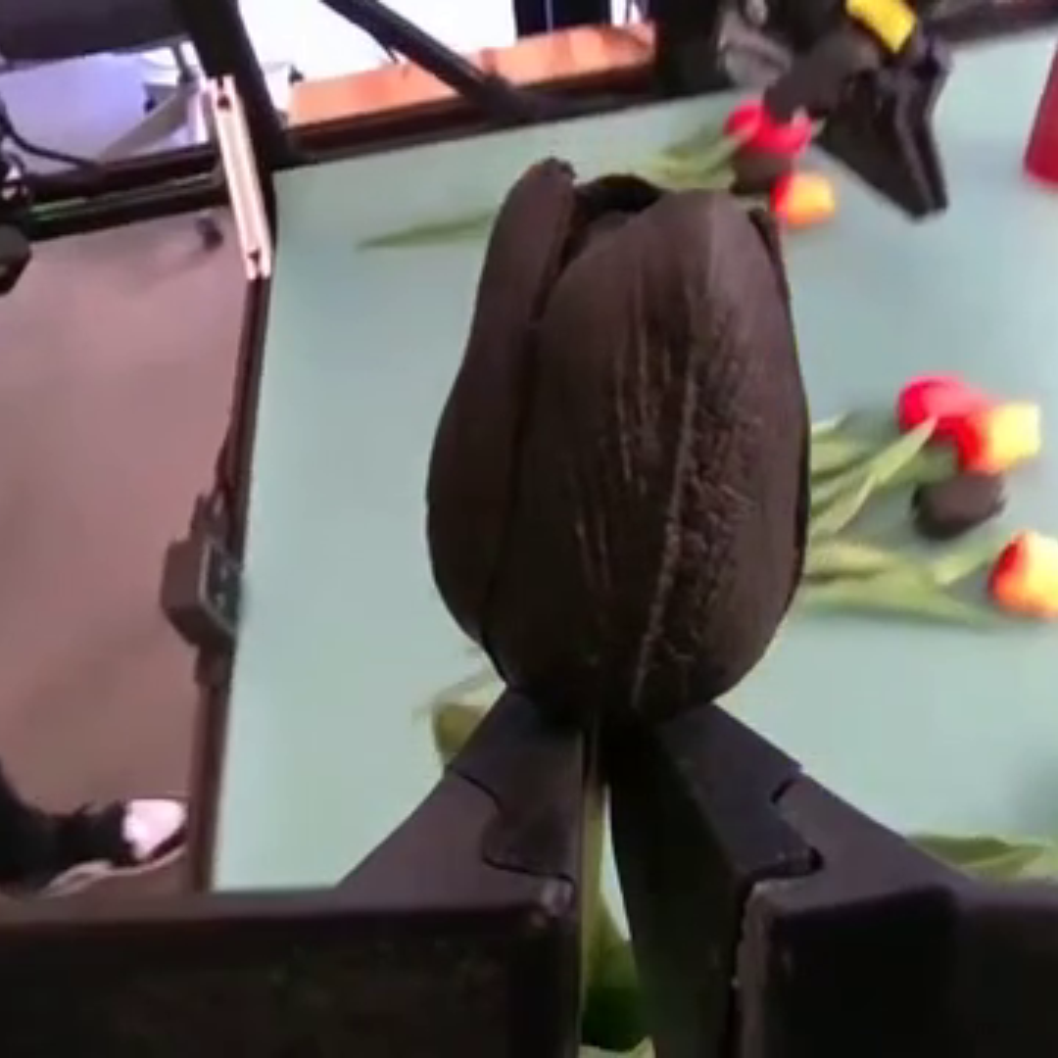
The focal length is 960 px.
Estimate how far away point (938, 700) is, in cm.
47.2
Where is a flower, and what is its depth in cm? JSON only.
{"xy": [1038, 577], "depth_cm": 47.6}
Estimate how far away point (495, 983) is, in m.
0.035
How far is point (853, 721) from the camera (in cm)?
47.2
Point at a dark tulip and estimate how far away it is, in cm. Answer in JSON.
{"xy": [618, 442], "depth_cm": 8.1}
